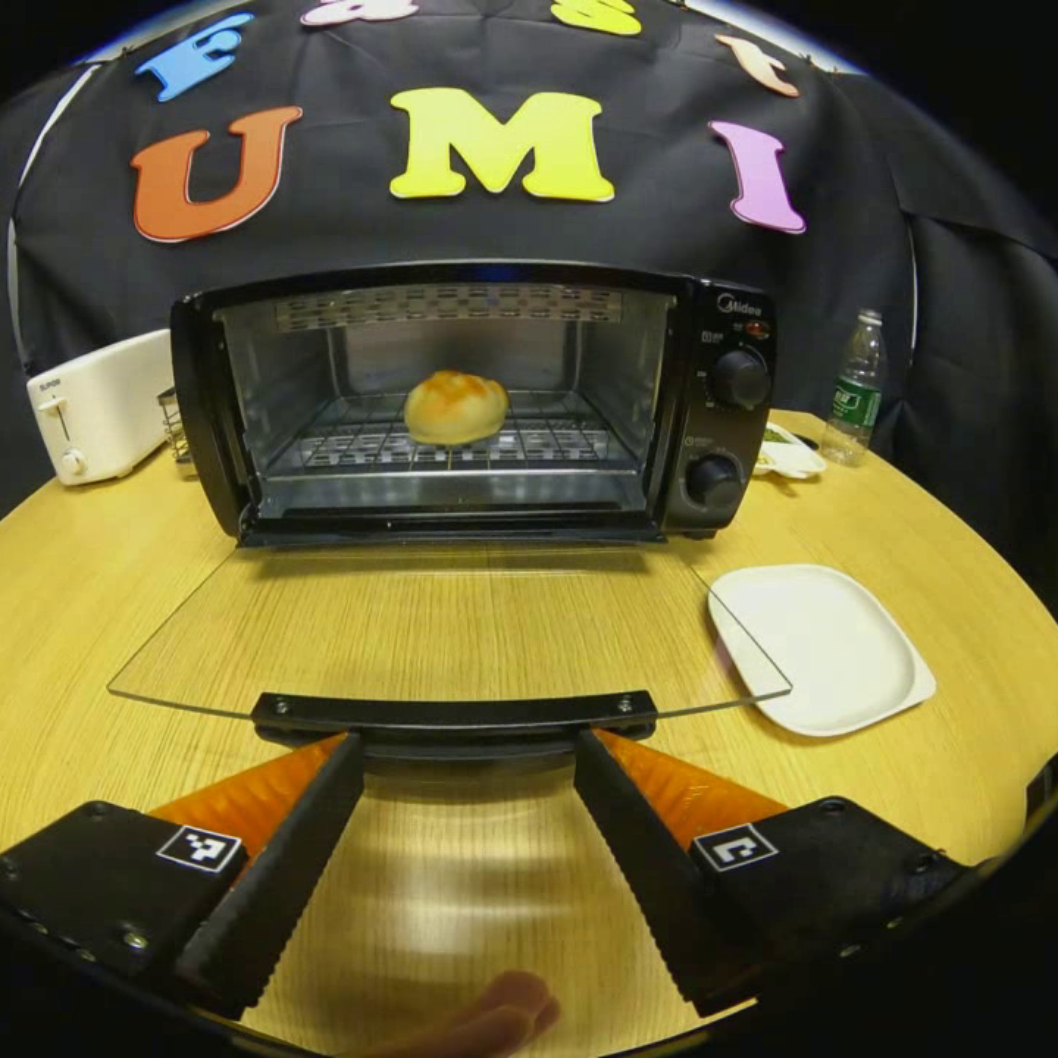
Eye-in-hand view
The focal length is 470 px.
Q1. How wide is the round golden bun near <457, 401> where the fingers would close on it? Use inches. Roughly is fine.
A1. 3 inches

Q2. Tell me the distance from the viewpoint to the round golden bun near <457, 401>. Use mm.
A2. 283 millimetres

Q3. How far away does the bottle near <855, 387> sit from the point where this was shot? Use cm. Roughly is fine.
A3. 35 centimetres

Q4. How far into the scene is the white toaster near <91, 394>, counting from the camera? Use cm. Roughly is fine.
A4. 34 centimetres

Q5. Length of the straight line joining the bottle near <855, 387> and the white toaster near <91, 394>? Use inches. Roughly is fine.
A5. 31 inches

